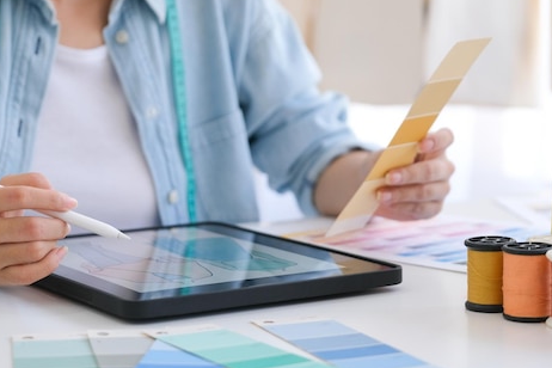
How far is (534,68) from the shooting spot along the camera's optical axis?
2.13 m

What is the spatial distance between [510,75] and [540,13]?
0.46 ft

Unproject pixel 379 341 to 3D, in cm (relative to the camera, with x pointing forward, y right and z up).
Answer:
(75, 8, -11)

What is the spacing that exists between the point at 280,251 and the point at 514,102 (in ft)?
4.19

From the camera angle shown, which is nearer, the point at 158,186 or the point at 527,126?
the point at 158,186

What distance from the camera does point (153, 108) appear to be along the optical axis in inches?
53.1

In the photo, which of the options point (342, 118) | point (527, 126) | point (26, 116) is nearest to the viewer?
point (26, 116)

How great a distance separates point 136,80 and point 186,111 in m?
0.10

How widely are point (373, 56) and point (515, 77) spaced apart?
1.06ft

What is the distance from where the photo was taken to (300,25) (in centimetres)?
240

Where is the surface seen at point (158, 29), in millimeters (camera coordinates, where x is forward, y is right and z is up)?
(1393, -162, 213)

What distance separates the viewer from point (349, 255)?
98 cm

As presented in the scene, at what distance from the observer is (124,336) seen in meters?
0.75

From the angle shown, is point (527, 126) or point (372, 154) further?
point (527, 126)

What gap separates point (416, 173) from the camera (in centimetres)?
115

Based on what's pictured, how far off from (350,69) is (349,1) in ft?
0.50

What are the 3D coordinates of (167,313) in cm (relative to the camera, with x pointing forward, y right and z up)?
(80, -8, -10)

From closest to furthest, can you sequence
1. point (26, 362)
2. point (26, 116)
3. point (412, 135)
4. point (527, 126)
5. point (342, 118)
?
point (26, 362), point (412, 135), point (26, 116), point (342, 118), point (527, 126)

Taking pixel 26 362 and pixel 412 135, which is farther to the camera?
pixel 412 135

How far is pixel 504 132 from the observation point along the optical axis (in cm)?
248

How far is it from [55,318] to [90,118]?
21.4 inches

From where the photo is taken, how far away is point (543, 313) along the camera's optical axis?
0.80 metres

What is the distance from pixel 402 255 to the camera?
1.07 meters
